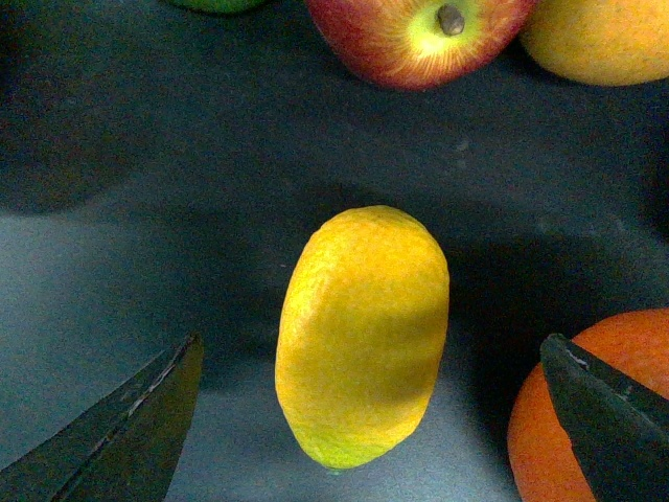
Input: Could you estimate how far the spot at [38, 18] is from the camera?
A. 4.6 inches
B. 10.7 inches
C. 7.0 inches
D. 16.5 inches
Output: C
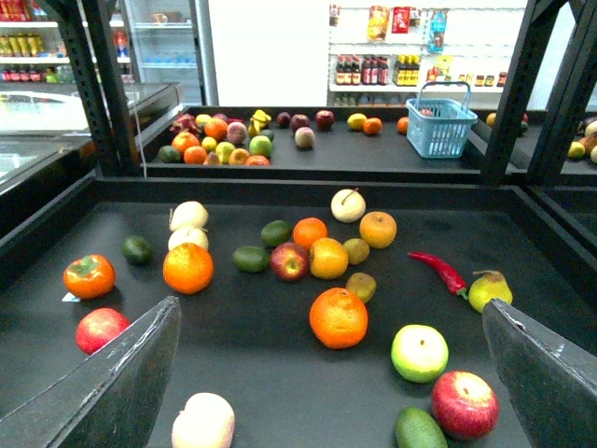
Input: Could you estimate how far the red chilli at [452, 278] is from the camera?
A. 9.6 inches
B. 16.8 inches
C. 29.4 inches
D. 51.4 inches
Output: C
